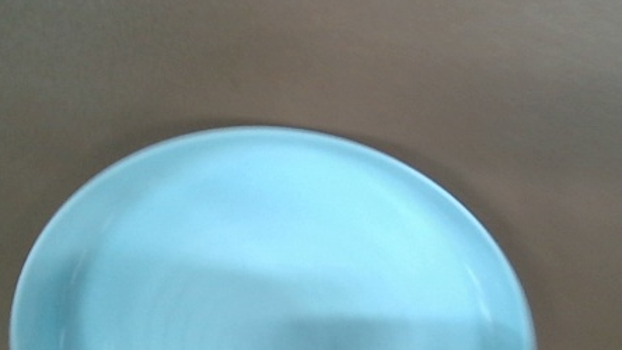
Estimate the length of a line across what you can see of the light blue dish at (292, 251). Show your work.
Actual span ≈ 17.9 cm
Edges: (13, 305), (521, 293)
Span in the image = sqrt((521 - 13)^2 + (305 - 293)^2) = 508 px
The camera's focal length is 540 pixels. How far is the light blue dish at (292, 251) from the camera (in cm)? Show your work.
Depth = focal length * actual span / span in the image = 540 * 17.9 / 508 = 19.0 cm
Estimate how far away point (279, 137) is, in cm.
17.7
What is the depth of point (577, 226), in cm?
19.5
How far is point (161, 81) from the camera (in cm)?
17.8
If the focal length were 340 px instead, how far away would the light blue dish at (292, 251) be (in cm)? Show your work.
Depth = focal length * actual span / span in the image = 340 * 17.9 / 508 = 12.0 cm
